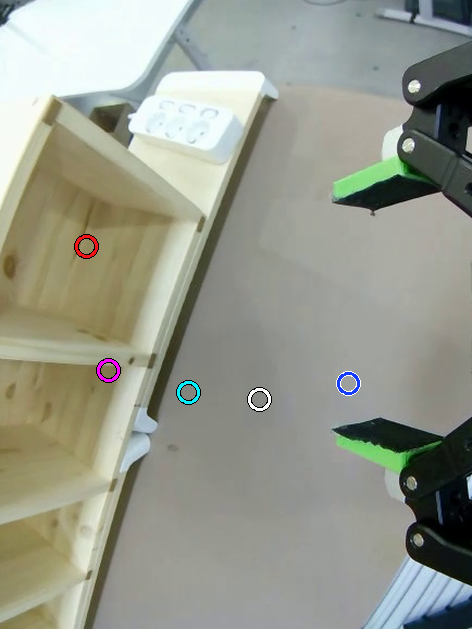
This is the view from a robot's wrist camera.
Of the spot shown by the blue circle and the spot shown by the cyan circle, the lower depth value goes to the spot shown by the blue circle.
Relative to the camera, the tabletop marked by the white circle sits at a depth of 0.505 meters.
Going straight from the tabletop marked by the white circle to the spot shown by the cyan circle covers 0.105 meters.
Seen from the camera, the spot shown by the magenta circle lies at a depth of 0.515 meters.
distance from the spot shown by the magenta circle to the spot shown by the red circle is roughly 0.191 meters
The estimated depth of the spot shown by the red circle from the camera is 0.561 meters.
